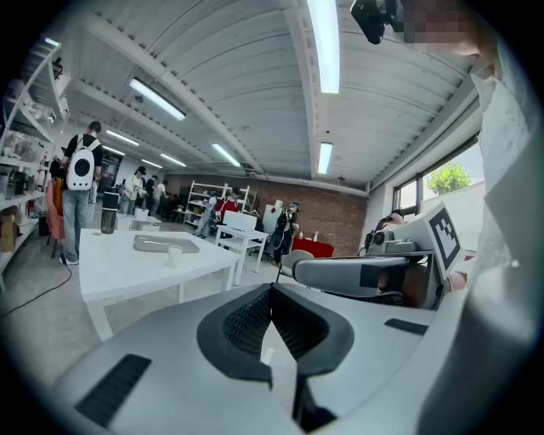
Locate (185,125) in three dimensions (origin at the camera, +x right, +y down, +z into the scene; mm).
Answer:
(-2241, -2452, 2573)

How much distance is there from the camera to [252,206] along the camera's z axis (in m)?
4.700

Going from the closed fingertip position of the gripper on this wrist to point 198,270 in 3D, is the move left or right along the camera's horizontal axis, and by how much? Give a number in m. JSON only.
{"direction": "left", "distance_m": 0.346}

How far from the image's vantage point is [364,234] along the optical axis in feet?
11.580

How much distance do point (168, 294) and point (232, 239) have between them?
1287 mm

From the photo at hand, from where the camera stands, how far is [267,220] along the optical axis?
4.067 metres

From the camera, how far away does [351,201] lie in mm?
3872

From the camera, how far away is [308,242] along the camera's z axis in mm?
3650

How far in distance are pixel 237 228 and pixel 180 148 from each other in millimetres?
4469

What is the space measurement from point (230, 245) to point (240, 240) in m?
0.309

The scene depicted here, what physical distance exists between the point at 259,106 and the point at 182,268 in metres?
2.613

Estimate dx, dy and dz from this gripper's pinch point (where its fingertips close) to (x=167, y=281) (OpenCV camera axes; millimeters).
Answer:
(-389, 181, 262)

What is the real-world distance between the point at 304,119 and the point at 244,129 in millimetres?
1363

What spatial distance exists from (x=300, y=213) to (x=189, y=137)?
430.6cm

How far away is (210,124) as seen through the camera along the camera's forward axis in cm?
223.1

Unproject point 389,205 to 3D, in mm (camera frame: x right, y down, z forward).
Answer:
(2875, -323, 2468)

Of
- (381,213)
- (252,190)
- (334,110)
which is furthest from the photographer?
(252,190)

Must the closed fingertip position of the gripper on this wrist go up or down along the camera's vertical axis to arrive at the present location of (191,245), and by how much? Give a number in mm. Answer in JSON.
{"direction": "down", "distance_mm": 126}

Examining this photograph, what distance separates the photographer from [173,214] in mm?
4719

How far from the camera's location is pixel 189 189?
523.9 centimetres

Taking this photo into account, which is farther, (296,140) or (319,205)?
(319,205)

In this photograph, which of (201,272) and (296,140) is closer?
(201,272)

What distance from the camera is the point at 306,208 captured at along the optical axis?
4.240 meters

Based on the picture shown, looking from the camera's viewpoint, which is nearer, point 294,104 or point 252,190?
point 294,104

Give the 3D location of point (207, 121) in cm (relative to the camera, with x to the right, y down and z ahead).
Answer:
(-131.0, -200.5, 214.1)

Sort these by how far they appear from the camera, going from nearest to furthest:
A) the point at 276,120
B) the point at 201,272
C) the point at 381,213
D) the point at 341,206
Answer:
the point at 201,272
the point at 276,120
the point at 381,213
the point at 341,206

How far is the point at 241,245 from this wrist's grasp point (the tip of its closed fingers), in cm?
190.5
